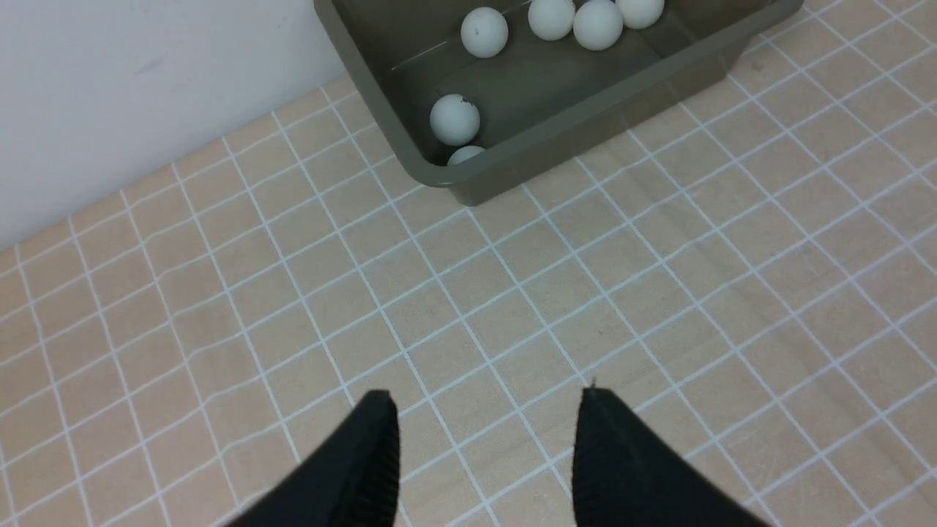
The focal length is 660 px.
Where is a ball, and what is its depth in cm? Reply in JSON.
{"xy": [483, 24], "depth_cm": 54.6}
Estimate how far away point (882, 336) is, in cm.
43.3
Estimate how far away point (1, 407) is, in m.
0.49
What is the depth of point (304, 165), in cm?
55.5
